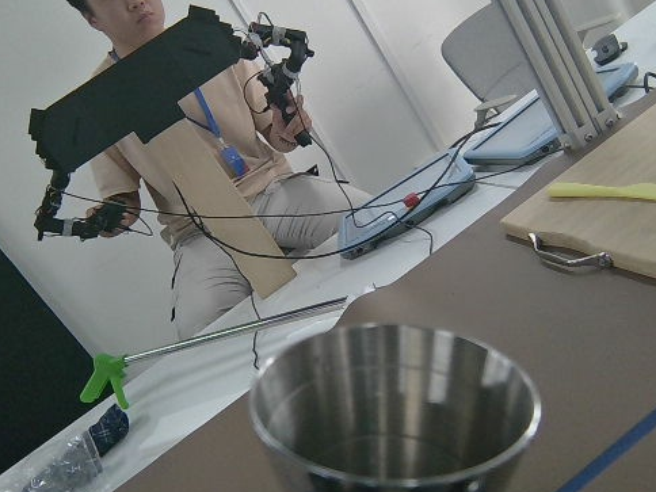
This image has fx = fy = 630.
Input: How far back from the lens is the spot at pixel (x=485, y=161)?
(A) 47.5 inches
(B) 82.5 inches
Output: A
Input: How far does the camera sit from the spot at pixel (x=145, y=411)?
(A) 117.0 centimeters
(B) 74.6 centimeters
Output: A
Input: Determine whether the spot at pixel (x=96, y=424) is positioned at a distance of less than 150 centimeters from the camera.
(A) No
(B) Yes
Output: B
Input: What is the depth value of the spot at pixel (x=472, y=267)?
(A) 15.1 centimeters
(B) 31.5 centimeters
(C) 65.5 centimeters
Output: C
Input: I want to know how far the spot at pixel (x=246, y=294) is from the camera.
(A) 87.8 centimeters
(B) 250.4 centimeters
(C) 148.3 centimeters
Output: C
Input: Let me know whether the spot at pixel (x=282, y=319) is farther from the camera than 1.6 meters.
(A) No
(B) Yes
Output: A
